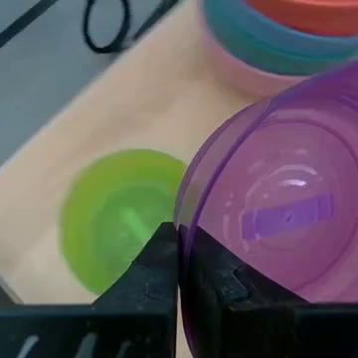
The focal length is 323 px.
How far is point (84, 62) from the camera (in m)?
1.481
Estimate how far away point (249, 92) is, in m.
0.310
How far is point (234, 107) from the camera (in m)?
0.314
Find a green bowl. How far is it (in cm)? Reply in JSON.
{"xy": [119, 215], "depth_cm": 28.7}
